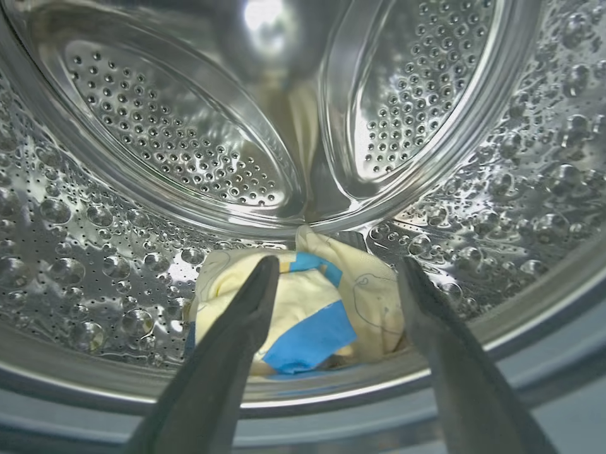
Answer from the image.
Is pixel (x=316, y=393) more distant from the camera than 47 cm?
Nope.
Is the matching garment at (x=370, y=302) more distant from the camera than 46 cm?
Nope.
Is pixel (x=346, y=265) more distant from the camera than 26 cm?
Yep.
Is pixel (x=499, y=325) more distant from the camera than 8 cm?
Yep.
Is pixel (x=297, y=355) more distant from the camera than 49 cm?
Nope.
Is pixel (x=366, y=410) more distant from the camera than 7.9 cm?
Yep.
